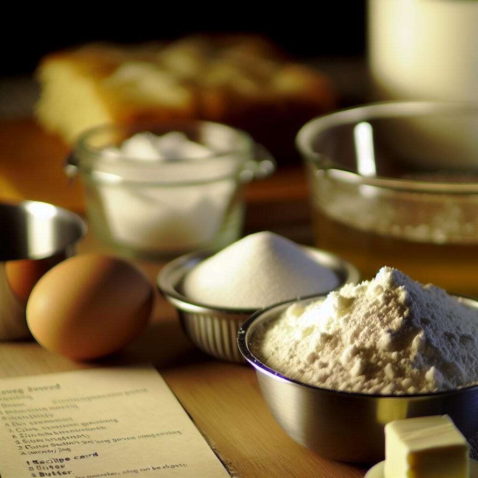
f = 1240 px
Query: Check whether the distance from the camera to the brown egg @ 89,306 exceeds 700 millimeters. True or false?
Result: False.
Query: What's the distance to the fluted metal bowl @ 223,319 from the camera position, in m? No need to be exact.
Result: 0.54 meters.
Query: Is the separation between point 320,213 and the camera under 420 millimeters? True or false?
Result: False.
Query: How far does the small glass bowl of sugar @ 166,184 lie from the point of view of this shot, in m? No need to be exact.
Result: 0.66 meters.
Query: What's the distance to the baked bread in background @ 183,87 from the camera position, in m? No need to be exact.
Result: 0.80 meters.
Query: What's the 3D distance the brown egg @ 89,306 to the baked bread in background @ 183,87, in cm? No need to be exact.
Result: 29 centimeters.
